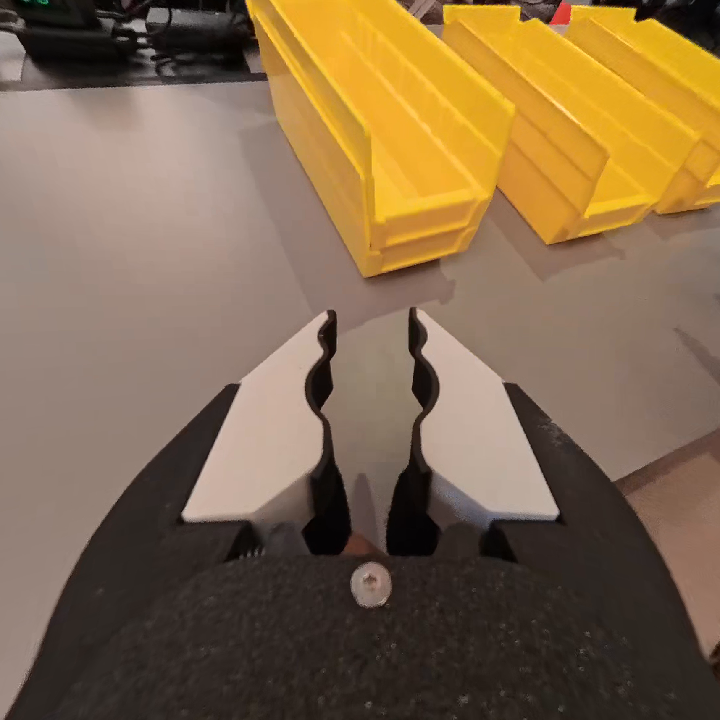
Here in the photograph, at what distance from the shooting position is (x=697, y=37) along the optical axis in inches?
96.99

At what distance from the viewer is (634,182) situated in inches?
12.27

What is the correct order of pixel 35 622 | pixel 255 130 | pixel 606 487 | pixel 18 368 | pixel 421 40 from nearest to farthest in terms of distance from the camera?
pixel 606 487 < pixel 35 622 < pixel 18 368 < pixel 421 40 < pixel 255 130

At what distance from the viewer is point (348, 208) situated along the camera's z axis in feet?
0.83

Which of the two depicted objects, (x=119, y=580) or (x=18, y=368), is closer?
(x=119, y=580)

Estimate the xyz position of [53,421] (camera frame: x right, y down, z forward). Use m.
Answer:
(-0.190, 0.038, 0.222)

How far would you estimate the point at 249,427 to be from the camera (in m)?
0.08

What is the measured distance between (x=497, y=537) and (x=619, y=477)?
232mm

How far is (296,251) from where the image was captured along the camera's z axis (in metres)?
0.30

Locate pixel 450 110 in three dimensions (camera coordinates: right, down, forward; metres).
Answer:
(0.070, -0.192, 0.250)

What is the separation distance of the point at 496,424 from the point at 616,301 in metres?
0.31

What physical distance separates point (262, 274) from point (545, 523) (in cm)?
27.6

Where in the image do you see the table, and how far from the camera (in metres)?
(126,251), 0.289 metres

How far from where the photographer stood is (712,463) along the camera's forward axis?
25.0cm

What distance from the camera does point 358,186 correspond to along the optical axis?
0.21 metres

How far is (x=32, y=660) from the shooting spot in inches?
6.73

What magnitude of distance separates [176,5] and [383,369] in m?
2.11

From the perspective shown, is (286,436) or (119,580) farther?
(286,436)
